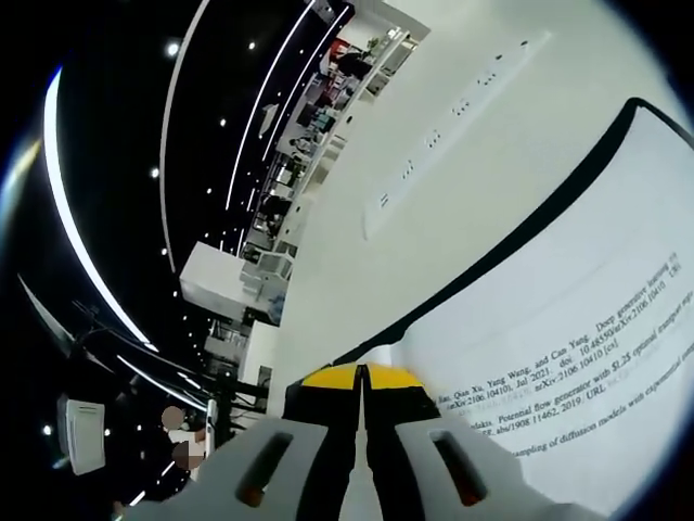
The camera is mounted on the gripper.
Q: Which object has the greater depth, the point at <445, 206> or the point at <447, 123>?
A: The point at <447, 123>.
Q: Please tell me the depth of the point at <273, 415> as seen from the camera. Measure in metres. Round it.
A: Roughly 0.36 metres.
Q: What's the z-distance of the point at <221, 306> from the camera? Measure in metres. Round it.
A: Roughly 3.88 metres.
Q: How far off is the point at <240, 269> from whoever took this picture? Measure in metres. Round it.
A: Roughly 4.03 metres.
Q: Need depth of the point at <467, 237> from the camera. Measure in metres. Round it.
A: Roughly 0.12 metres.
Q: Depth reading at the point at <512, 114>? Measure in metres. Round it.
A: Roughly 0.10 metres.
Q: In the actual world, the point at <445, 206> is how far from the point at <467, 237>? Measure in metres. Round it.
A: Roughly 0.04 metres.
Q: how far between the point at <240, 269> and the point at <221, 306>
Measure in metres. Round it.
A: Roughly 0.84 metres.
